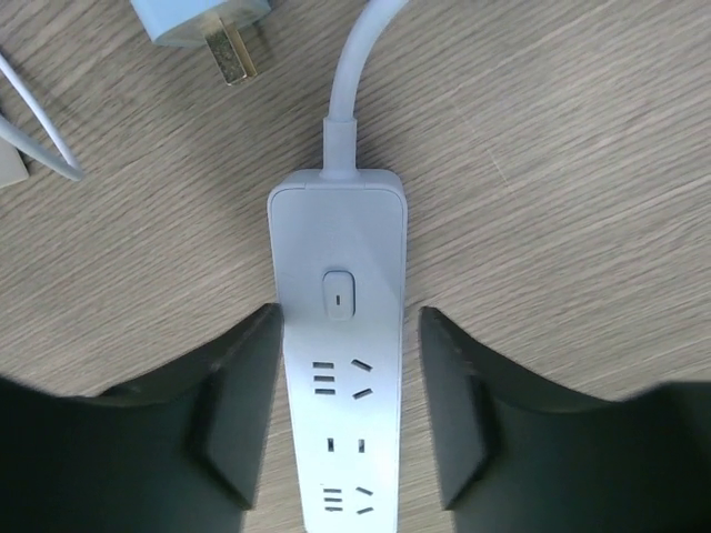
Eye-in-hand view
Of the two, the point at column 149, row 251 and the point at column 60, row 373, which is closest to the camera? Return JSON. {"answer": "point at column 149, row 251"}
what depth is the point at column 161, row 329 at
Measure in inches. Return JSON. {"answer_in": 7.5}
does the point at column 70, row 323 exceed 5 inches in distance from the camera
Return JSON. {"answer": true}
